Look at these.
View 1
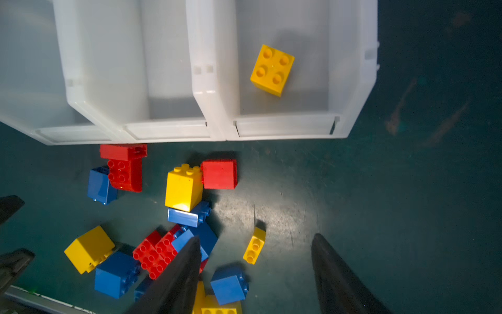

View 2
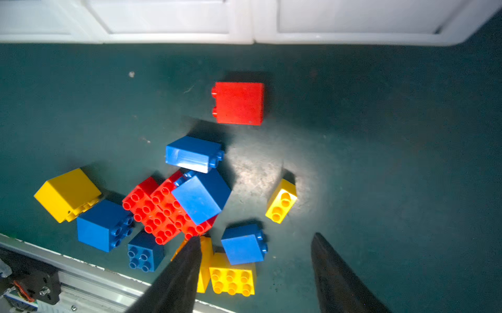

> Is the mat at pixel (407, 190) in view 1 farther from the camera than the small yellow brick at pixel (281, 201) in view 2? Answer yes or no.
yes
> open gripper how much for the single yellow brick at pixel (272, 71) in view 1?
0.032 m
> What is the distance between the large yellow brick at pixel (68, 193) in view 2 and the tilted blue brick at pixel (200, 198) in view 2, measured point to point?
0.153 m
